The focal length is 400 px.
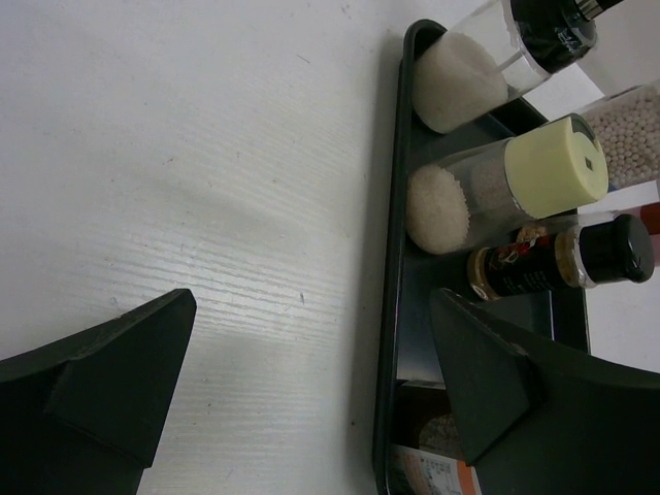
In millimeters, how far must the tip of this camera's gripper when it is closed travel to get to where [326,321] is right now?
73

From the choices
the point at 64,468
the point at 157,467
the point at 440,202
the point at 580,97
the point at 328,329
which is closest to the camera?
the point at 64,468

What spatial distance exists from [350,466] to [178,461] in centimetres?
9.1

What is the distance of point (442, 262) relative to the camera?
11.35 inches

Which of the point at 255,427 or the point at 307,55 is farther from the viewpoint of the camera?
the point at 307,55

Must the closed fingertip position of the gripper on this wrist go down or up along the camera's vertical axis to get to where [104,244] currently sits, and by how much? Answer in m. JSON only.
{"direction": "up", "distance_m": 0.020}

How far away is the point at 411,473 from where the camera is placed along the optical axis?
0.640 feet

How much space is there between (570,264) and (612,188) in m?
0.070

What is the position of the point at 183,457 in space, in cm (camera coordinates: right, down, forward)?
(-5.7, 8.4, 16.4)

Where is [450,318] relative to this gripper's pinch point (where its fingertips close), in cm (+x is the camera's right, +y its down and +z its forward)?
(4.5, 0.4, -2.5)

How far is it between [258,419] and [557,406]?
0.483ft

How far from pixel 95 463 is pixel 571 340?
379 mm

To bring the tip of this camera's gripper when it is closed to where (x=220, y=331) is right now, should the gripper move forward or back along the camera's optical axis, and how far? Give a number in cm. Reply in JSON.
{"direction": "forward", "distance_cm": 3.4}

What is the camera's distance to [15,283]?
0.144 meters

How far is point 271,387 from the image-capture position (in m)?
0.193

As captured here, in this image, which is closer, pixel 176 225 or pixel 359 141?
pixel 176 225

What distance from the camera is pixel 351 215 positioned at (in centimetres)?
24.6

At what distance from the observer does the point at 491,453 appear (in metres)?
0.095

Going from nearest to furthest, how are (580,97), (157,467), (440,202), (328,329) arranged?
(157,467) < (328,329) < (440,202) < (580,97)

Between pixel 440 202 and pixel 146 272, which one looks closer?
pixel 146 272

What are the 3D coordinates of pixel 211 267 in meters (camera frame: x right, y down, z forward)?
(-0.052, 0.007, 0.188)

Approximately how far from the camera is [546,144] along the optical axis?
198 mm

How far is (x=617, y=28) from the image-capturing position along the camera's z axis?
1.740 ft

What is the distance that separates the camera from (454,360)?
12.2 centimetres

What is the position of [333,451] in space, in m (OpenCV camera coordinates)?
(0.006, 0.102, 0.206)

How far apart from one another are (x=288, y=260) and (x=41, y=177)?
11.3cm

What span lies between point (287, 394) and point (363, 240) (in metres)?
0.101
